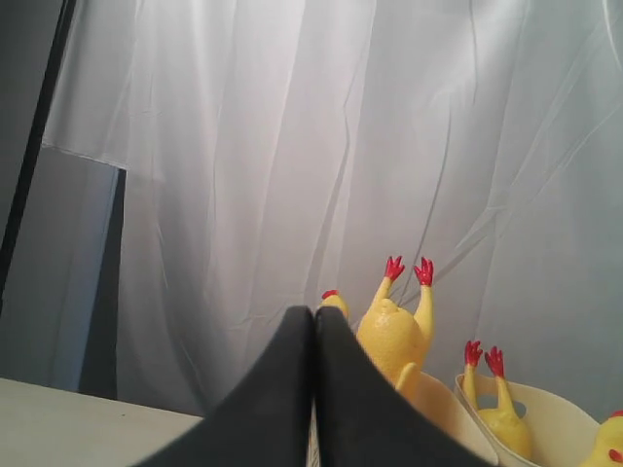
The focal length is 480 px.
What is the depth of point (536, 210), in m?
0.839
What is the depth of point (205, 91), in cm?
82.4
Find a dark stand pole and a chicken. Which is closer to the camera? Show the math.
Dark stand pole: pixel (56, 51), depth ~ 79.8 cm
Chicken: pixel (394, 338), depth ~ 55.4 cm
Depths: 55.4 < 79.8
Closer: chicken
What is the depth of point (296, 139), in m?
0.819
